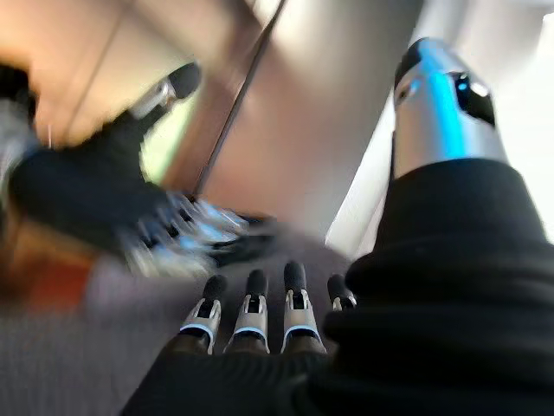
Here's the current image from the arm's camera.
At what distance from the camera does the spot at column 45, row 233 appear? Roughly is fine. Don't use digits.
Fifteen centimetres
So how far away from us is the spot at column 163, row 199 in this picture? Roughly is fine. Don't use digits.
Eighteen centimetres
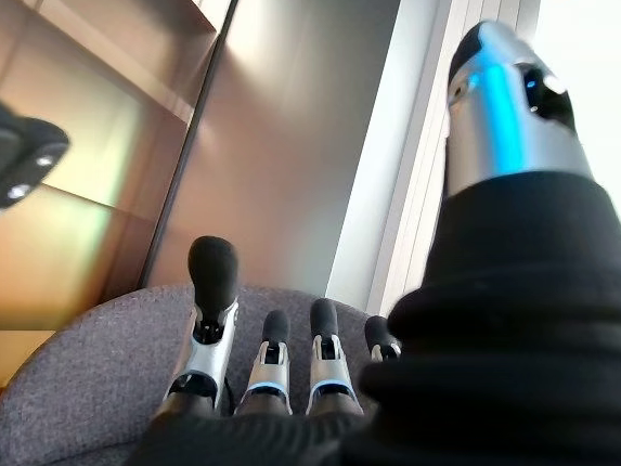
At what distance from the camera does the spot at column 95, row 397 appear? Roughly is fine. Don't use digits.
Fifty-five centimetres
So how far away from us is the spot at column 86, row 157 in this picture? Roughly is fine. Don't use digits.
Ninety-five centimetres
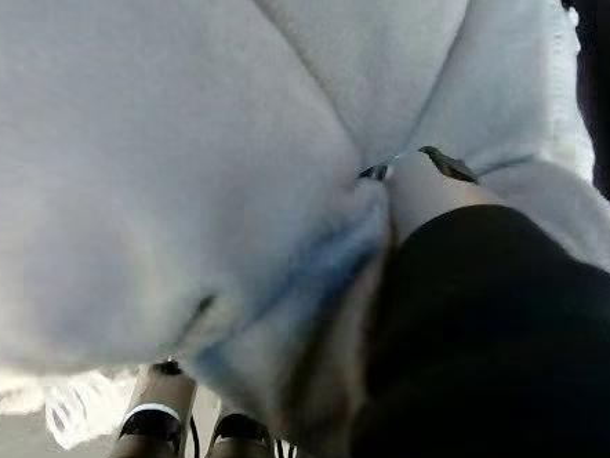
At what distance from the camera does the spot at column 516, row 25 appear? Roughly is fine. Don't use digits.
Eleven centimetres
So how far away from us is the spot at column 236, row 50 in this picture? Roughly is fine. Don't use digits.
Seven centimetres
